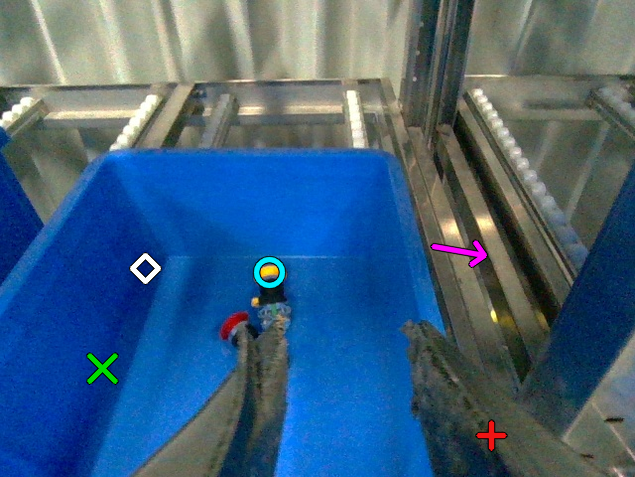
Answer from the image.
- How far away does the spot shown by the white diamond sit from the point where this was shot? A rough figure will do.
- 52cm
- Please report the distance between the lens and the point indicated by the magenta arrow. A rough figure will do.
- 58cm
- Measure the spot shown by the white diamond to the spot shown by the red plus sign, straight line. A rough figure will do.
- 52cm
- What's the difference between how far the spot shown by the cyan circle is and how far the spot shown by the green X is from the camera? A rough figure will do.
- 8cm
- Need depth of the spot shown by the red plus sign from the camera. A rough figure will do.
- 6cm
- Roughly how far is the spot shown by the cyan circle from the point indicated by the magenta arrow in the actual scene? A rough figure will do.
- 32cm
